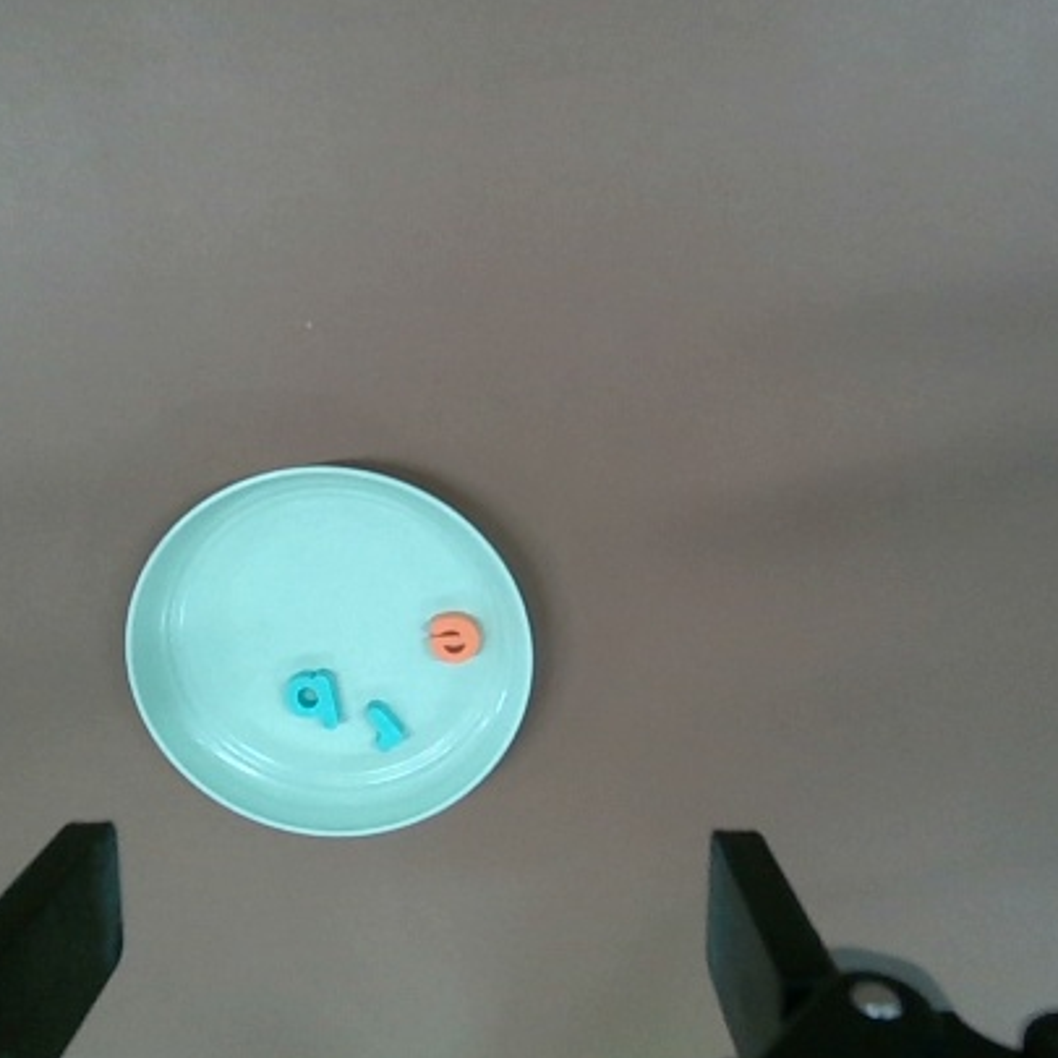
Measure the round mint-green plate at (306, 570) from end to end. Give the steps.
Real span ≈ 19.8 cm
Opposite edges: (126, 651), (531, 651)
Span in the image = 531 - 126 = 405 px
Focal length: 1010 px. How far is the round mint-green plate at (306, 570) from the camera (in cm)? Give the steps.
Depth = focal length * real span / span in the image = 1010 * 19.8 / 405 = 49.4 cm
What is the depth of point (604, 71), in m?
0.435
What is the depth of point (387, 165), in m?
0.447
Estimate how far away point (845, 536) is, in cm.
49.7
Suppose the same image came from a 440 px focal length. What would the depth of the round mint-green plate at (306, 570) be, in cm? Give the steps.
Depth = focal length * real span / span in the image = 440 * 19.8 / 405 = 21.5 cm
